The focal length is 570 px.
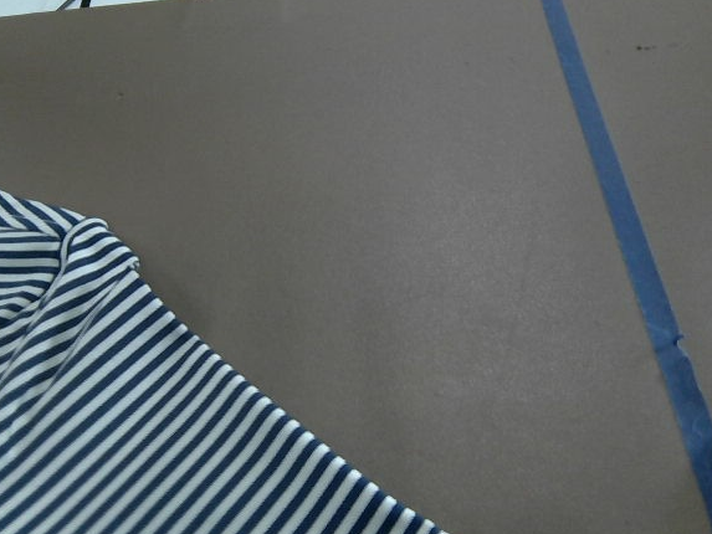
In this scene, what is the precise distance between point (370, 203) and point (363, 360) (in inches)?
2.71

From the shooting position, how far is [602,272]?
206mm

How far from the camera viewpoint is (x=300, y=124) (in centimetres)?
26.0

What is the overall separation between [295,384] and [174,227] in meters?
0.088

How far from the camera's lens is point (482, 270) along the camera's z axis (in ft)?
0.691

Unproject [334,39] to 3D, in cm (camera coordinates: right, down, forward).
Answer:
(-1.1, -11.6, 29.2)

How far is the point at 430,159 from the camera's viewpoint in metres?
0.242

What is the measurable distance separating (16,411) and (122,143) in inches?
5.12

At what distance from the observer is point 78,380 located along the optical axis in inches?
7.59

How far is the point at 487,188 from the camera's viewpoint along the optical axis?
0.231m

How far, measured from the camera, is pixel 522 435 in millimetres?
177

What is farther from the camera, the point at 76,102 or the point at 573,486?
the point at 76,102

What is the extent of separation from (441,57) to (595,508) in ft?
0.675

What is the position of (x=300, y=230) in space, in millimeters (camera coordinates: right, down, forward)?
(-22, -15, 227)

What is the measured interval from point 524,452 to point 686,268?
0.298ft

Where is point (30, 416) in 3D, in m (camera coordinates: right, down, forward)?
(-0.107, 0.049, 0.186)

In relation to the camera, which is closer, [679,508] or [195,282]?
[679,508]

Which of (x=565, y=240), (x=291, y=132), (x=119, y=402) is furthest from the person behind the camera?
(x=291, y=132)

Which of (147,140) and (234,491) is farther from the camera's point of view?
(147,140)

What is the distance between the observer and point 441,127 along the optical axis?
0.252 meters

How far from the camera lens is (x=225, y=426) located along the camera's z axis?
0.184 meters

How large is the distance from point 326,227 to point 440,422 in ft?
0.289

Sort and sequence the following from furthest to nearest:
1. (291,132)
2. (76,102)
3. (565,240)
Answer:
(76,102) > (291,132) > (565,240)
